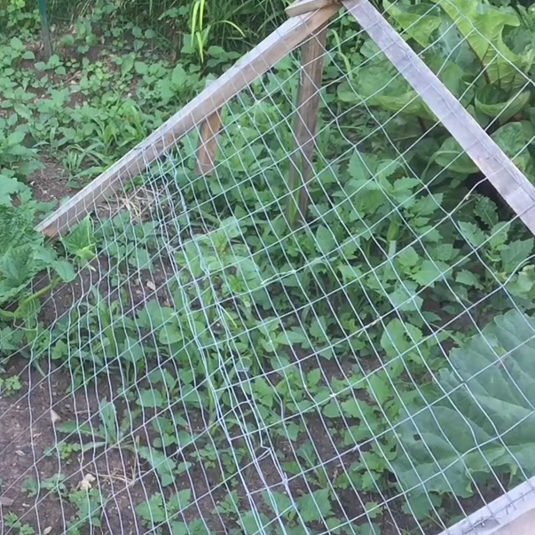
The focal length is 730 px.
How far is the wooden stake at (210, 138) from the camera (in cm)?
273.6
